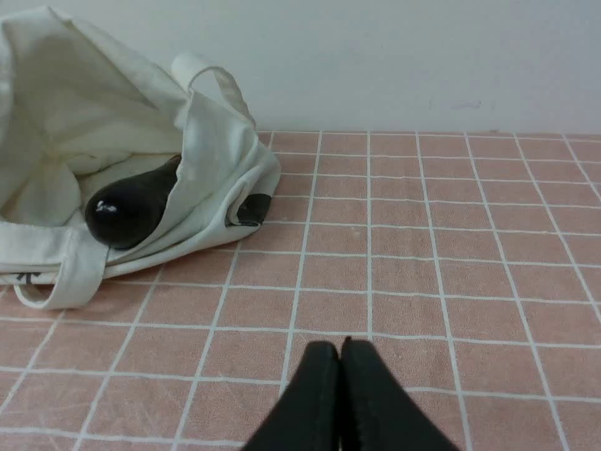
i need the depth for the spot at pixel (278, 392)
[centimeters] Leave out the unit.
31.0

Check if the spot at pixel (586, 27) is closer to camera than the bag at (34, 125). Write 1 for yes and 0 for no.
0

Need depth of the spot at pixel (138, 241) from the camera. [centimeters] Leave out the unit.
36.1

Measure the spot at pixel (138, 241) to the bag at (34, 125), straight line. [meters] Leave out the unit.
0.130

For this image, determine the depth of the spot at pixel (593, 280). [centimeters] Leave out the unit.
37.8

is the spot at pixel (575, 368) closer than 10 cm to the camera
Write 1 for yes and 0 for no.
0

